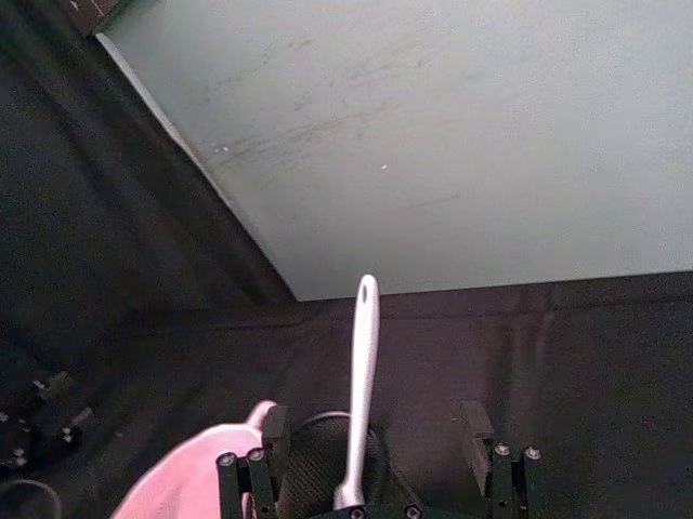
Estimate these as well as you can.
* **viewer distance to the spot at 587,133:** 22.9 inches.
* **the spot at 257,289 depth value:** 40.9 inches.
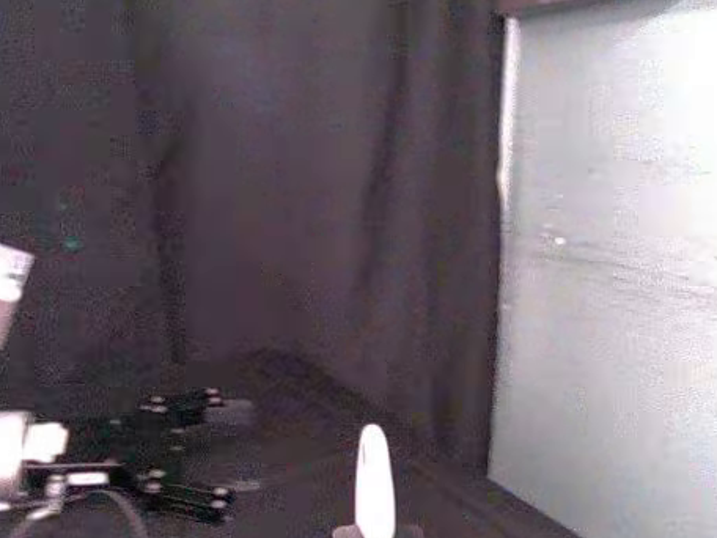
* **viewer distance to the white spoon at 371,508:** 5.8 inches.
* **the spot at 30,318 depth value:** 30.3 inches.
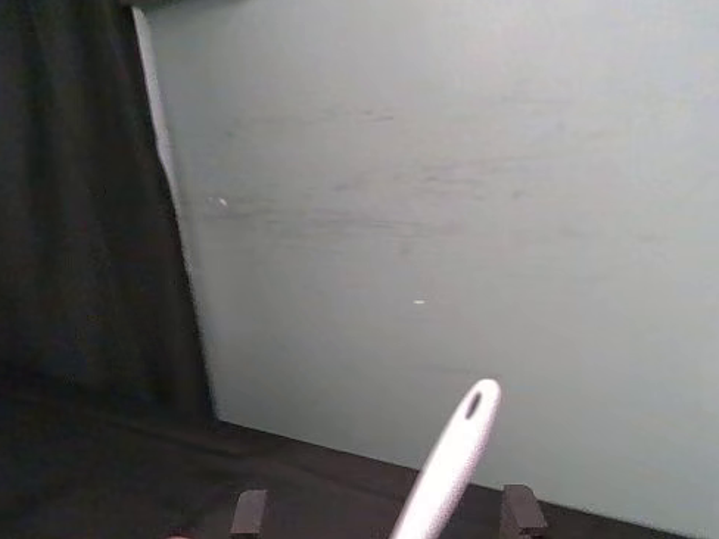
* **viewer distance to the spot at 447,105:** 26.6 inches.
* **the spot at 641,115 depth value:** 22.8 inches.
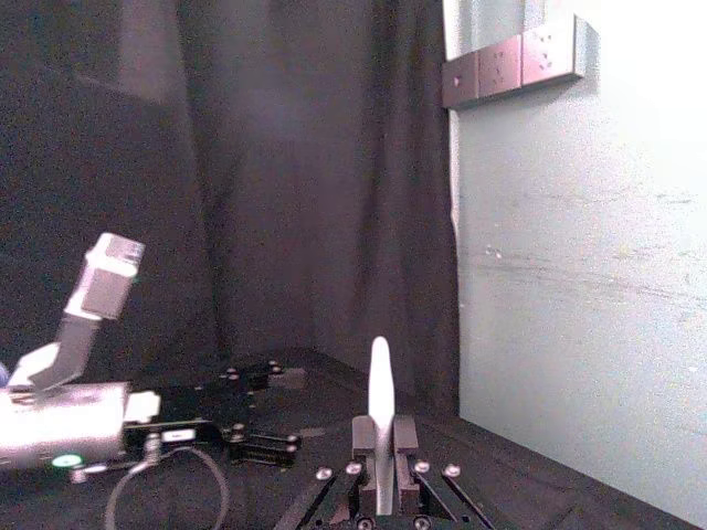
* **viewer distance to the spoon at 378,381:** 6.3 inches.
* **the spot at 420,283 depth value:** 35.4 inches.
